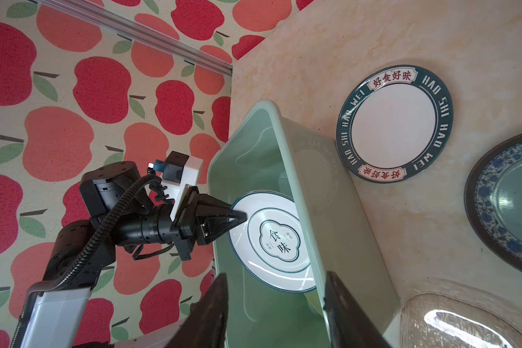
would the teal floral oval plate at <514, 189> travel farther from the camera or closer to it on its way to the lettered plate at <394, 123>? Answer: farther
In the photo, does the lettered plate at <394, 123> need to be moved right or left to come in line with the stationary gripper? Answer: left
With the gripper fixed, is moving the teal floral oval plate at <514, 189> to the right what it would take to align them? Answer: no
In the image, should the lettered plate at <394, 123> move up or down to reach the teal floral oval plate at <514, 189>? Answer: down
